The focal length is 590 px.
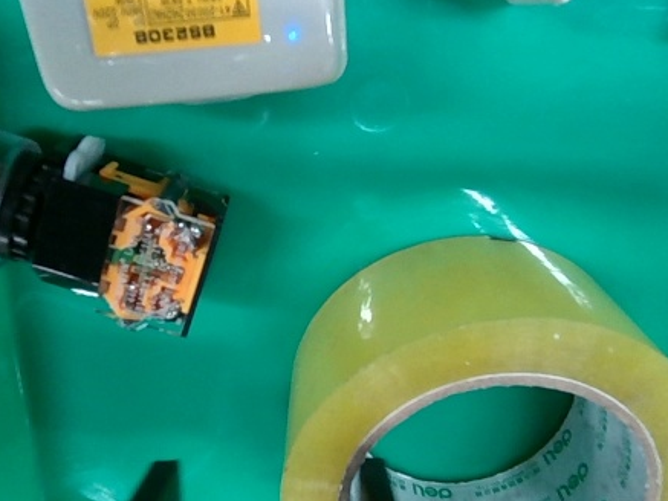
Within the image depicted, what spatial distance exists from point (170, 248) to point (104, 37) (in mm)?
56

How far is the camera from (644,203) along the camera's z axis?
0.168m

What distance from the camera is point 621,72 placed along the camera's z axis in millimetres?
154

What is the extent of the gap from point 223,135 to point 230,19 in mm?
56

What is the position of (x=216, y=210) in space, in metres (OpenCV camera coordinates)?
(-0.030, -0.010, 0.150)

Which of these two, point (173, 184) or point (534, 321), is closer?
point (534, 321)

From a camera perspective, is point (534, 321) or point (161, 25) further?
point (534, 321)

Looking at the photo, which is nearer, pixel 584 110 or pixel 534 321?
pixel 534 321

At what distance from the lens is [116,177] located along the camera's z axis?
0.476ft

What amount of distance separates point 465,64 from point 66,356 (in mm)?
145

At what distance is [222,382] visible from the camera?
187 mm

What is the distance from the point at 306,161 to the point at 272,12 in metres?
0.060

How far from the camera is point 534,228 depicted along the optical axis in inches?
6.68

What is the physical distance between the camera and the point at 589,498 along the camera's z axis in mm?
175

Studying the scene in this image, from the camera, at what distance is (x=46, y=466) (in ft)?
0.651

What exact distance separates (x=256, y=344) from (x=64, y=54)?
104mm

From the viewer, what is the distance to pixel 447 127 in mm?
158

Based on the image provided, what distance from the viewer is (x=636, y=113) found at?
15.8cm

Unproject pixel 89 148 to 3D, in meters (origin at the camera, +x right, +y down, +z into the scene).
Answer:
(-0.060, -0.025, 0.143)

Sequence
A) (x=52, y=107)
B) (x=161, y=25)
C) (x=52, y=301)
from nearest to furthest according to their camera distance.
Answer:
1. (x=161, y=25)
2. (x=52, y=107)
3. (x=52, y=301)

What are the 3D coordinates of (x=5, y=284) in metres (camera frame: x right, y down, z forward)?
(-0.097, 0.010, 0.169)

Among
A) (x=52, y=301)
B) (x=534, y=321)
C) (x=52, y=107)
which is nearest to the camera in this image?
(x=534, y=321)

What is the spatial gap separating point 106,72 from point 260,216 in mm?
67
